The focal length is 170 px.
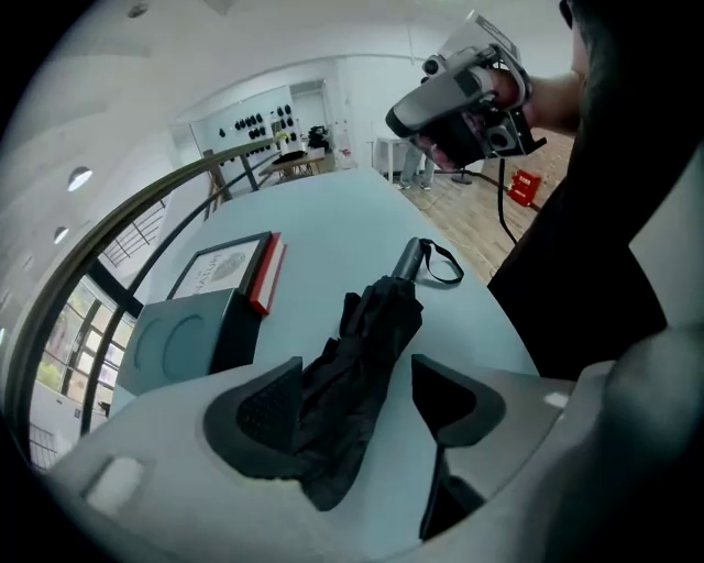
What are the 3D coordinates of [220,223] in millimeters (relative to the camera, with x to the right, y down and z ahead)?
(-513, -207, 518)

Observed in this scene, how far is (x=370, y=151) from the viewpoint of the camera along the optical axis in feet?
8.069

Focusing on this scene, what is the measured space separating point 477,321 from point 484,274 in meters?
1.297

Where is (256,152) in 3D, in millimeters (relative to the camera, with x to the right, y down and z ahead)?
(-2145, -2766, 2817)

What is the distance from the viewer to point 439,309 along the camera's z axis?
211 millimetres

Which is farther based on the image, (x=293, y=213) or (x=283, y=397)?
(x=293, y=213)

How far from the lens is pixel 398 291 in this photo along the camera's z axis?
0.163 metres

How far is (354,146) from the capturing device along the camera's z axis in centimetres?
252.1

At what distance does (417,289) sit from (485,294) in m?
0.110

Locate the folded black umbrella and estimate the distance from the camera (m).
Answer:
[380, 320], 0.148 m

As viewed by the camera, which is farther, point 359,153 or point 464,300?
point 359,153

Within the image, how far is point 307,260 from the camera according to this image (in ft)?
1.011

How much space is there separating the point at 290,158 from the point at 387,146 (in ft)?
5.597

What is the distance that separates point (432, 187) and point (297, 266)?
288.0cm

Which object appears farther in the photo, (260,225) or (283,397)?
(260,225)

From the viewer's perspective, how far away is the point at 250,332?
193 millimetres

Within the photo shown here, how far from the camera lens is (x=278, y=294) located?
0.852 ft

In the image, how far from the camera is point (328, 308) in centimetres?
23.3
